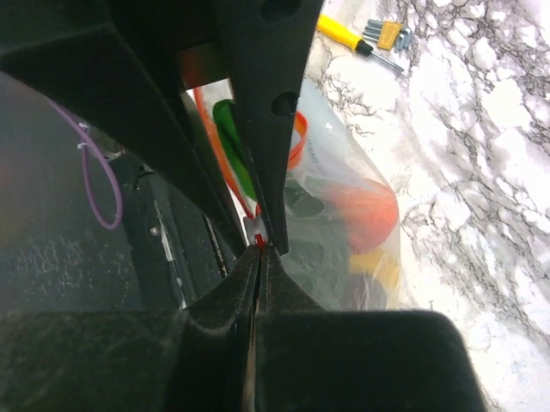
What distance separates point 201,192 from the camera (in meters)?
0.110

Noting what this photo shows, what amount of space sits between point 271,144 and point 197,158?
0.022 metres

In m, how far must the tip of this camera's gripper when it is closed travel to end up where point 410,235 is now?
0.283

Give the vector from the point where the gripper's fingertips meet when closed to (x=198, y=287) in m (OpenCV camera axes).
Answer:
(-0.100, 0.088, 0.302)

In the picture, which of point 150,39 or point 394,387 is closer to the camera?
point 394,387

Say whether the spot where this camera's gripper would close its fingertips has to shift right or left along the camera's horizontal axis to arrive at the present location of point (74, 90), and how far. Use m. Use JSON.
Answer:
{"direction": "left", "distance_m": 0.034}

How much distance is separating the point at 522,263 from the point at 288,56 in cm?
38.4

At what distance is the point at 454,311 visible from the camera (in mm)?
360

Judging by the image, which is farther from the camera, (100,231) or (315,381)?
(100,231)

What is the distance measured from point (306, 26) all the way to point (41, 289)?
0.614 meters

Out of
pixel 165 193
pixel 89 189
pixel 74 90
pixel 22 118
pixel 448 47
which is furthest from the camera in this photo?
pixel 22 118

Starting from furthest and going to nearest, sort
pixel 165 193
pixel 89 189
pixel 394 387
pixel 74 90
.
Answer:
pixel 89 189 > pixel 165 193 > pixel 74 90 > pixel 394 387

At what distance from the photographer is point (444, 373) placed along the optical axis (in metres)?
0.030

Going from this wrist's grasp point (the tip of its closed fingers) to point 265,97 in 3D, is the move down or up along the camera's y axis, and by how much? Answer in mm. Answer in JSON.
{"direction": "up", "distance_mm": 48}

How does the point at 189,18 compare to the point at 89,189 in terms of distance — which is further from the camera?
the point at 89,189

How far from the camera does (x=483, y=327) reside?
1.150 ft

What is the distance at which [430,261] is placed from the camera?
0.374 meters

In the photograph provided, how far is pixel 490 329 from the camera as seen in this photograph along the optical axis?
348mm

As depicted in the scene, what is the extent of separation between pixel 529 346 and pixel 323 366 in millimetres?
415

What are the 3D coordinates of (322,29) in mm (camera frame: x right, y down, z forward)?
(60, -234, 440)

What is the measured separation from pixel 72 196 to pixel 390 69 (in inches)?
19.89

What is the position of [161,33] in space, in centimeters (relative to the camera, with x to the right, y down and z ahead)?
(-2.9, -4.3, 8.4)

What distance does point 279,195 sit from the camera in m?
0.122

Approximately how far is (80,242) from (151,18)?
528 millimetres

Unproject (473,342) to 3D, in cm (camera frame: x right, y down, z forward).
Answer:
(20.7, 14.2, 35.1)

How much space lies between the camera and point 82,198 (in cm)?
52.6

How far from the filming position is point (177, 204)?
1.567 ft
